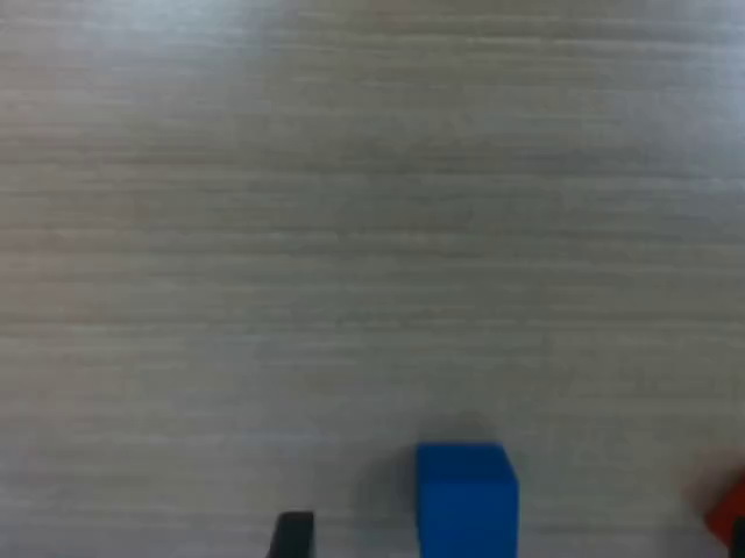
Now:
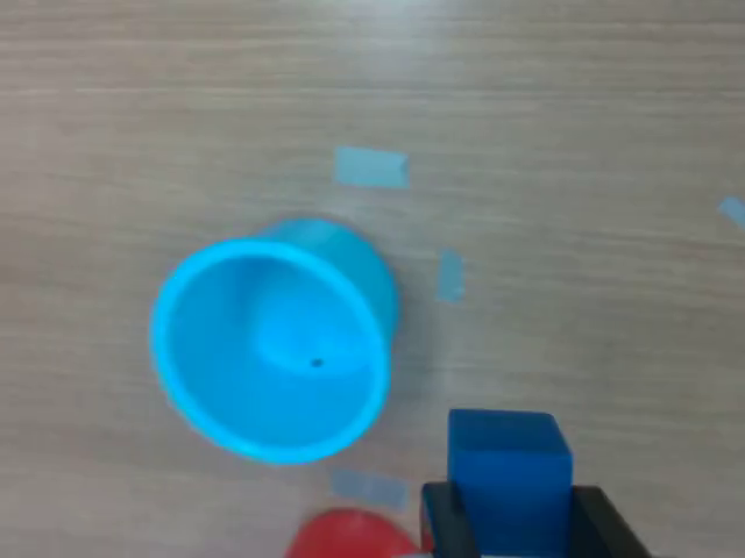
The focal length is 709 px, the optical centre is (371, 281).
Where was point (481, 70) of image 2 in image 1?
[82, 298]
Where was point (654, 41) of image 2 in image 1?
[319, 257]
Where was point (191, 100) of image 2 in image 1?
out of view
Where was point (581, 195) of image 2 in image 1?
[251, 464]
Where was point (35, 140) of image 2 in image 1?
out of view
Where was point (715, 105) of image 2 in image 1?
[408, 338]
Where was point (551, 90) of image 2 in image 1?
[188, 323]
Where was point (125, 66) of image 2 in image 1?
out of view
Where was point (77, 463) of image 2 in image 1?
out of view
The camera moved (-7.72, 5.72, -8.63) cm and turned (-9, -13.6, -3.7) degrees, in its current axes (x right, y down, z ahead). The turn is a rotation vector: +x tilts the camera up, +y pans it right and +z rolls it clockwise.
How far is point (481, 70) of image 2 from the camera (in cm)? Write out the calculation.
Same point in image 1: (82, 298)
Lens distortion: small
Without the rotation = (82, 298) rotated by (9, 13.6, 3.7) degrees = (265, 176)
Parallax in x = 265 - 481 = -216 px
Pixels from centre = 265 - 371 = -106 px
Depth = (focal length * move right - pixels from centre * move ahead) / parallax = (709 * (-7.72) - (-106) * (-8.63)) / (-216) = (-5473.48 - 914.78) / (-216) = -6388.26 / (-216) = 29.6 cm
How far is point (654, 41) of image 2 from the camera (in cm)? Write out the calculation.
Same point in image 1: (319, 257)
Lens distortion: small
Without the rotation = (319, 257) rotated by (9, 13.6, 3.7) degrees = (495, 145)
Parallax in x = 495 - 654 = -159 px
Pixels from centre = 495 - 371 = 124 px
Depth = (focal length * move right - pixels from centre * move ahead) / parallax = (709 * (-7.72) - 124 * (-8.63)) / (-159) = (-5473.48 - (-1070.12)) / (-159) = -4403.36 / (-159) = 27.7 cm
